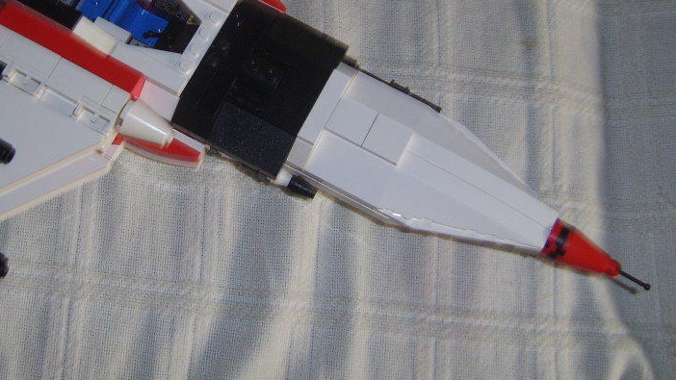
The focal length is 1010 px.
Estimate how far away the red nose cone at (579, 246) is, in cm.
39.7
